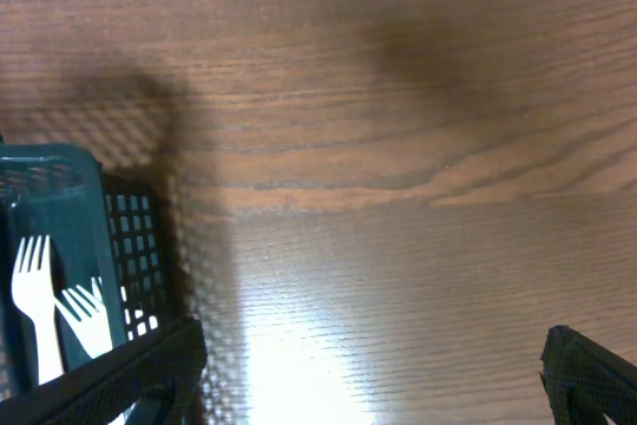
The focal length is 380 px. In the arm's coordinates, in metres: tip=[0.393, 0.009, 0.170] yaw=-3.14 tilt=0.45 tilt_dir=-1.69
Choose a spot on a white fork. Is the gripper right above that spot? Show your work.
White fork: pixel (32, 288)
Where the gripper would land: (356, 263)
Offset right in the image ≈ -0.215 m
Offset up in the image ≈ -0.016 m
Image right, in the arm's axes = (cos(yaw), sin(yaw)) = (cos(-3.14), sin(-3.14)) = (-1.000, -0.002)
Image up, in the arm's axes = (-sin(yaw), cos(yaw)) = (0.002, -1.000)
Move = offset right × image right + offset up × image up = -0.215 × (-1.000, -0.002) + (-0.016) × (0.002, -1.000) = (0.215, 0.016) m
Goal = tip + move = (0.393, 0.009) + (0.215, 0.016) = (0.608, 0.025) m
Length of the move = √(0.215² + 0.016²) = 0.216 m
Lined up (within 0.02 m)? 0.216 ≥ 0.02, so no
